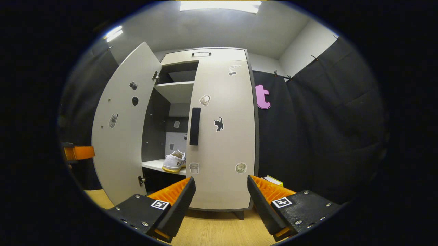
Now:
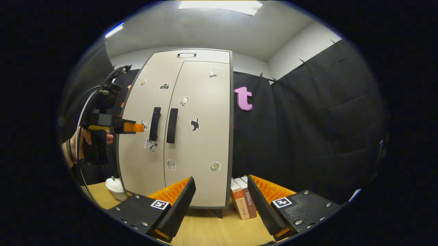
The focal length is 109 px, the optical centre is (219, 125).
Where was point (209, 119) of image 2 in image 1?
[233, 118]
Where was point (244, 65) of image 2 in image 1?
[256, 63]
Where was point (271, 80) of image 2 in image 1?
[286, 78]
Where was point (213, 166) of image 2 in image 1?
[239, 167]
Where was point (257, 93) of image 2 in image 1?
[274, 91]
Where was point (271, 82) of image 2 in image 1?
[286, 79]
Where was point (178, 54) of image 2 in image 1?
[193, 54]
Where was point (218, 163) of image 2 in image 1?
[245, 164]
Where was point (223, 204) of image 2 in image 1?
[247, 205]
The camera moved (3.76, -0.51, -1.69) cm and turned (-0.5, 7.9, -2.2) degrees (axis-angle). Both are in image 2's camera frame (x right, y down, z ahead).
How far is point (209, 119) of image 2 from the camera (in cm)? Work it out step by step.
Same point in image 1: (233, 118)
Lens distortion: small
Without the rotation = (233, 118) rotated by (0.5, -7.9, 2.2) degrees = (218, 117)
Shift in x = 218 - 209 = 9 px, too small to triangulate
Estimated depth ~ 41.6 cm
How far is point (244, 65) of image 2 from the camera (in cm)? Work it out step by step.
Same point in image 1: (256, 63)
Lens distortion: too large to triangulate
Estimated depth ~ 167.4 cm
